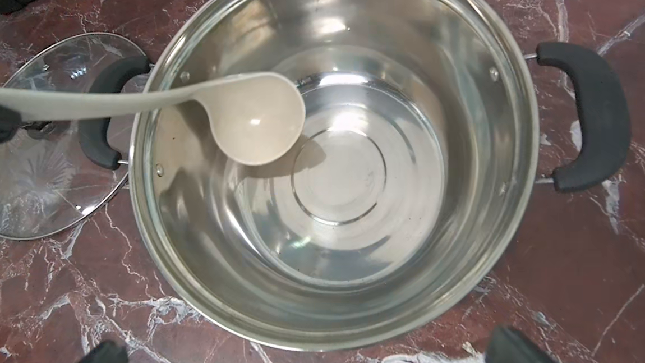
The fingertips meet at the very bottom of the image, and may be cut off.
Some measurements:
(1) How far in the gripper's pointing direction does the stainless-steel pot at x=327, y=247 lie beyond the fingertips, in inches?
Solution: 7.3 in from the fingertips.
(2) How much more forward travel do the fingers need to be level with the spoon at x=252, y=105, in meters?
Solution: That'd be 0.240 m.
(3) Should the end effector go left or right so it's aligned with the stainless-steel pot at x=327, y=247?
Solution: Confirmed: right.
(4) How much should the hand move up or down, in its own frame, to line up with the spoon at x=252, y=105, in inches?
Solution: It's 1.6 in down.
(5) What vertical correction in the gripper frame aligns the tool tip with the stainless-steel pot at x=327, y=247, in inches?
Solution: Go 5.5 in down.
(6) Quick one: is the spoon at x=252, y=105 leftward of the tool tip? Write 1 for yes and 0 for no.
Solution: 1
